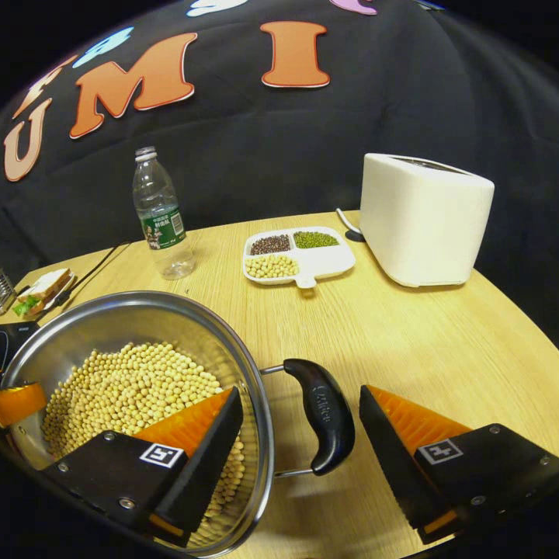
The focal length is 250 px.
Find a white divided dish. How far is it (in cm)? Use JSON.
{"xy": [324, 261], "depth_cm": 31.5}
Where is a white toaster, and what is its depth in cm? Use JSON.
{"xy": [425, 199], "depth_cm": 20.4}
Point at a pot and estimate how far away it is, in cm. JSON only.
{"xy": [138, 317], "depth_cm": 19.1}
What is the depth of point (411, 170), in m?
0.200
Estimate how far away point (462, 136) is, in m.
0.465
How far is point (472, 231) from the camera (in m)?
0.217
